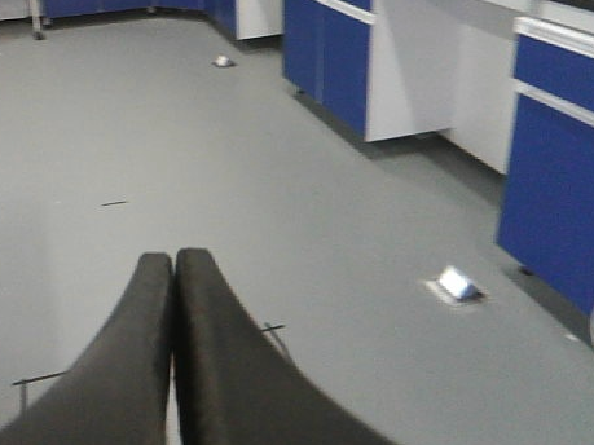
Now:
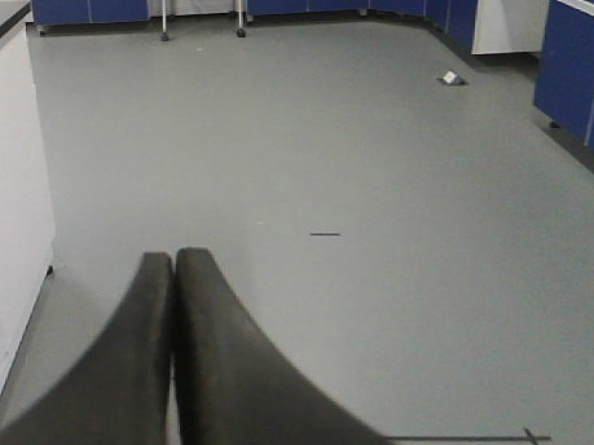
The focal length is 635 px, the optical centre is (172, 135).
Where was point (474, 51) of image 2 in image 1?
[238, 36]
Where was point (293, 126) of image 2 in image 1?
[87, 115]
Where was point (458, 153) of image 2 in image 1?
[227, 121]
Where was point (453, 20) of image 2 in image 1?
[222, 11]
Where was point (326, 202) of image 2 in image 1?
[116, 176]
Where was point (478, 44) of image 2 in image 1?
[240, 30]
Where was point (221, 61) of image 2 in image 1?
[19, 63]
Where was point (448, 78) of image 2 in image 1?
[220, 61]
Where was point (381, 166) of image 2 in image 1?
[163, 140]
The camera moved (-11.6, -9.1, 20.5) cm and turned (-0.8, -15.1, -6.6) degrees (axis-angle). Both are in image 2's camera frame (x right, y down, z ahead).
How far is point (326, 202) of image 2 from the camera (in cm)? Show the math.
Match in image 1: (116, 176)
Lens distortion: small
With the camera's turn undone = (116, 176) rotated by (0.8, 15.1, 6.6) degrees = (280, 170)
Disparity in x = 280 - 326 = -46 px
Pixels from centre = 280 - 172 = 108 px
Depth = (focal length * move right - pixels from centre * move ahead) / disparity = (635 * (-11.6) - 108 * 20.5) / (-46) = (-7366 - 2214) / (-46) = -9580 / (-46) = 208.3 cm
